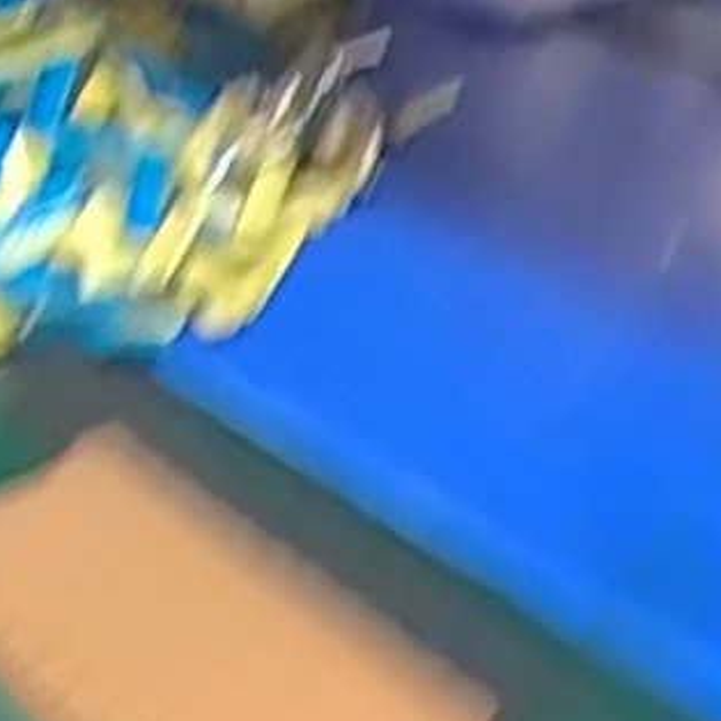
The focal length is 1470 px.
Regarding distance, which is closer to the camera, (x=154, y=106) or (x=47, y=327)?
(x=47, y=327)

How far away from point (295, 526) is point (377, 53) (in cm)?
37.8

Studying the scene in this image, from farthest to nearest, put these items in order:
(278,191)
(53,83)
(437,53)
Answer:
1. (437,53)
2. (53,83)
3. (278,191)

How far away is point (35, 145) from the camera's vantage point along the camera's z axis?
0.690 meters

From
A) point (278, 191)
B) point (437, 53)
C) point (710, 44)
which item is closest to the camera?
point (278, 191)

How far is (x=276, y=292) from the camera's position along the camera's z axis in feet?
1.974

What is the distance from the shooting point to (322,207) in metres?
0.660

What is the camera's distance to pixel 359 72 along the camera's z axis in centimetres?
82.4

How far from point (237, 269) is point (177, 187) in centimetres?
7.3

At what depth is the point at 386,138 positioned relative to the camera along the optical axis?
0.731m

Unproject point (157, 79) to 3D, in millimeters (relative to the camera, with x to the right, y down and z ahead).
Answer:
(-98, -136, 714)

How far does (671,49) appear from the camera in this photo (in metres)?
0.824

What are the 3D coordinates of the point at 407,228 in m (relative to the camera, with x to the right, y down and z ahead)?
(0.022, -0.061, 0.674)

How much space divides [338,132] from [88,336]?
209 mm

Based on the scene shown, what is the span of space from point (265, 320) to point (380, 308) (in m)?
0.060

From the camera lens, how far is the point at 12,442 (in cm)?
56.5

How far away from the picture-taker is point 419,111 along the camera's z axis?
2.492 feet

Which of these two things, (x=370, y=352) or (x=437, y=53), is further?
(x=437, y=53)

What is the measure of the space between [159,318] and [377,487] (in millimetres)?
112

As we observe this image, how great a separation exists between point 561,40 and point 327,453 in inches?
16.33

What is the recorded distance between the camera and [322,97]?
773 mm

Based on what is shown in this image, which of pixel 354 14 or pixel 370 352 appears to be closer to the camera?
pixel 370 352

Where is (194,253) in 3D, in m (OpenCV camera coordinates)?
(-0.068, -0.044, 0.608)
